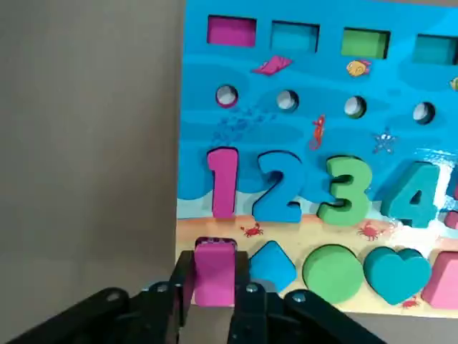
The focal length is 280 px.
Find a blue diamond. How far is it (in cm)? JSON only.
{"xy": [272, 264], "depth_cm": 15.9}
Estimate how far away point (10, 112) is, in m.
0.148
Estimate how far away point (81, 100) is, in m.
0.148
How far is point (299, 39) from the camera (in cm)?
14.3
